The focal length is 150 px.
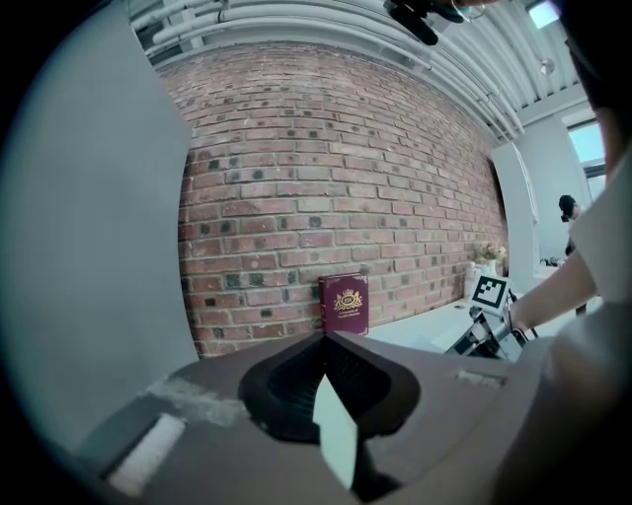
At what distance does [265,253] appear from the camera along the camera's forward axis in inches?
17.69

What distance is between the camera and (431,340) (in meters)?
0.369

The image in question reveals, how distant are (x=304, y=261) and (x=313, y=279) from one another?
2.57 inches

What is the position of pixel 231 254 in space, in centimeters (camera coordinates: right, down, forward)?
(-27.7, 0.0, 42.8)

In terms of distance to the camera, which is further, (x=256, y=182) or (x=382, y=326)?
(x=382, y=326)

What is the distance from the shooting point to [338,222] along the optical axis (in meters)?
0.495

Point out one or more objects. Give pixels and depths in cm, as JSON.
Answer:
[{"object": "maroon book", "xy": [343, 305], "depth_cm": 44.7}]

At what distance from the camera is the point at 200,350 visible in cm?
39.5

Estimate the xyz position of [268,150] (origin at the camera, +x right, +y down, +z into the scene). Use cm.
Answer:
(-18.2, -36.9, 44.5)

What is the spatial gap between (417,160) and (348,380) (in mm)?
858

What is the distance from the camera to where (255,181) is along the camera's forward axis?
44.2cm

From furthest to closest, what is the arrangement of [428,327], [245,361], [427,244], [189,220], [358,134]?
[427,244] > [358,134] > [428,327] > [189,220] > [245,361]

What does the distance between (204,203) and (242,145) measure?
24.6 centimetres

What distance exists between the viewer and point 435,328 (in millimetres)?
424

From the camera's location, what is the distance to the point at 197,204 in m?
0.402

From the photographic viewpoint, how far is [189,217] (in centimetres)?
39.7

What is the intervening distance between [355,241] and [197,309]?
1.941ft

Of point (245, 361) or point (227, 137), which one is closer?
point (245, 361)
